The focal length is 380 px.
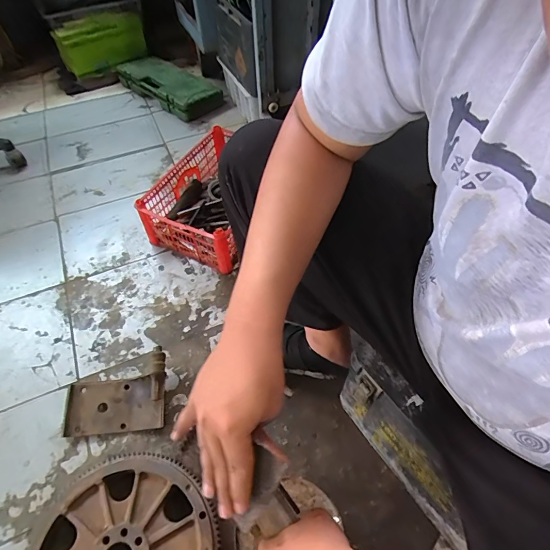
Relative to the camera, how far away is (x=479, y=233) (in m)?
0.262

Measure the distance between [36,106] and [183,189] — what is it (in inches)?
29.86

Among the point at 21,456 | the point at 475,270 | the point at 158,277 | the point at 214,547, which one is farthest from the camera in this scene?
the point at 158,277

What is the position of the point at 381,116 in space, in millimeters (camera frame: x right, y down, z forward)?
(86, -128, 305)

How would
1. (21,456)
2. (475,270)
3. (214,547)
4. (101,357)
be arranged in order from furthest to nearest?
1. (101,357)
2. (21,456)
3. (214,547)
4. (475,270)

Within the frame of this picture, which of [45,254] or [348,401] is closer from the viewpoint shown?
[348,401]

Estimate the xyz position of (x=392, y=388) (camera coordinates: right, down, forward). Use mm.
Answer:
(182, 176, 586)

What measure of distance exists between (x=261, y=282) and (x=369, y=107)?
0.578ft

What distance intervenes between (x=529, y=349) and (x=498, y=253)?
71mm

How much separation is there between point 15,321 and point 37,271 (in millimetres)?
147

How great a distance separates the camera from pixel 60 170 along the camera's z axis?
1.217m

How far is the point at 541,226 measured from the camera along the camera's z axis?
212 millimetres

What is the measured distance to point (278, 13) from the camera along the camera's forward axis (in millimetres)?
766

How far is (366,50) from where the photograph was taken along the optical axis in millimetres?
258

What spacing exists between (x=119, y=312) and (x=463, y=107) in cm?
87.2

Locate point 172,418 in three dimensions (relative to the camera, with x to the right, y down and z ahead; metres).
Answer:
(-0.210, 0.291, 0.768)

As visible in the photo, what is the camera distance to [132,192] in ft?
3.841

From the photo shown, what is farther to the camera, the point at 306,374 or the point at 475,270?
the point at 306,374

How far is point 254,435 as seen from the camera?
33.9 cm

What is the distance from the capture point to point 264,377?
0.339 metres

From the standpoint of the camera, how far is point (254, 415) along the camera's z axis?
0.329m

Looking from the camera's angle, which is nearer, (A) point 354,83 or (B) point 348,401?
(A) point 354,83

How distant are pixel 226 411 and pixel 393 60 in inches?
11.71
